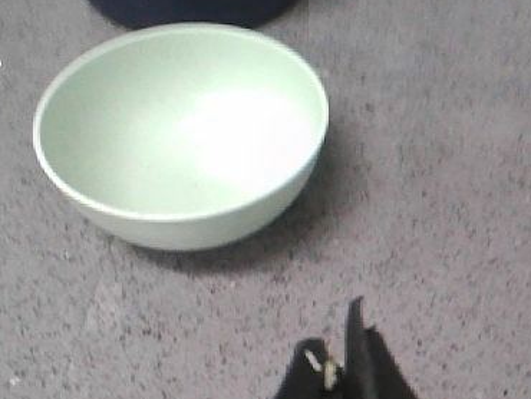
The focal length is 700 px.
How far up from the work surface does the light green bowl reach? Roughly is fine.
0.06 m

